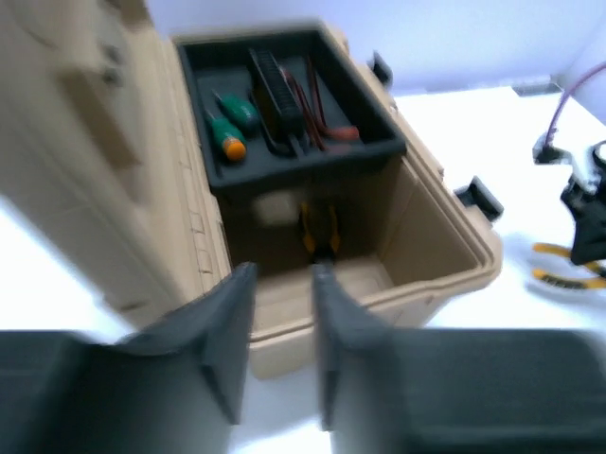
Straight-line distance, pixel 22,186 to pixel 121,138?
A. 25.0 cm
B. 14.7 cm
B
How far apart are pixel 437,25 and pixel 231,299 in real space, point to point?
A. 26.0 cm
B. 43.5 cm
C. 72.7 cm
C
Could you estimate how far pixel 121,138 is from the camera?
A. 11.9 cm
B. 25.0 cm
B
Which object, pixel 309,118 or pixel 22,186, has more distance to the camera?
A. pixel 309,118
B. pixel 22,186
A
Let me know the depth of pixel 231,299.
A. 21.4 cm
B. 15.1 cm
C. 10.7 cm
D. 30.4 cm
C
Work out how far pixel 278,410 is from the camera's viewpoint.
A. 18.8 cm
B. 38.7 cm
B
